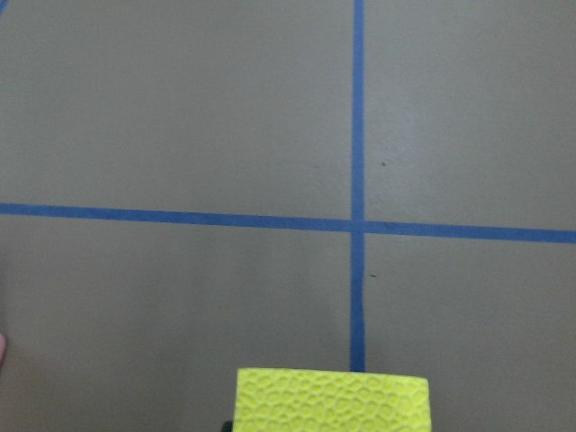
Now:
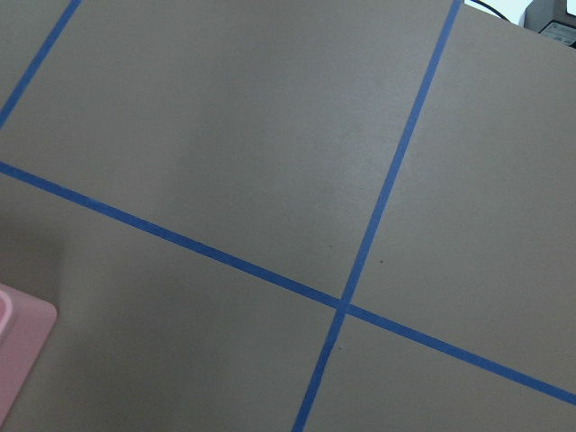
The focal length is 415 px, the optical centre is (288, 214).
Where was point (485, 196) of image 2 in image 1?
[513, 65]
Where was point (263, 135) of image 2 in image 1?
[239, 91]
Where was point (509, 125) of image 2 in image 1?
out of view
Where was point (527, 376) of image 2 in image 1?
out of view
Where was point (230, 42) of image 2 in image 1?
[179, 27]
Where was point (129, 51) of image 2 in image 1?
[77, 67]
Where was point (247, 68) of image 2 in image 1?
[203, 41]
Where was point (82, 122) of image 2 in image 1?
[39, 143]
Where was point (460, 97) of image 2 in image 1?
out of view
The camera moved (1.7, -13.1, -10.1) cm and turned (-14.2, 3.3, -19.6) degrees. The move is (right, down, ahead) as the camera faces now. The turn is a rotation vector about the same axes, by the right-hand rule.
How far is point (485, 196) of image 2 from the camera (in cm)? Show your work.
Same point in image 1: (513, 65)
Lens distortion: small
Corrected for the turn = (513, 65) rotated by (14.2, -3.3, 19.6) degrees = (561, 36)
Shift in y = 36 - 196 = -160 px
Pixels from centre = 36 - 214 = -178 px
Depth = (focal length * move down - pixels from centre * move ahead) / shift = (415 * (-13.1) - (-178) * (-10.1)) / (-160) = (-5436.5 - 1797.8) / (-160) = -7234.3 / (-160) = 45.2 cm
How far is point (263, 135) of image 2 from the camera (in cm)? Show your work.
Same point in image 1: (239, 91)
Lens distortion: small
Corrected for the turn = (239, 91) rotated by (14.2, -3.3, 19.6) degrees = (276, -47)
Shift in y = -47 - 135 = -182 px
Pixels from centre = -47 - 214 = -261 px
Depth = (focal length * move down - pixels from centre * move ahead) / shift = (415 * (-13.1) - (-261) * (-10.1)) / (-182) = (-5436.5 - 2636.1) / (-182) = -8072.6 / (-182) = 44.4 cm
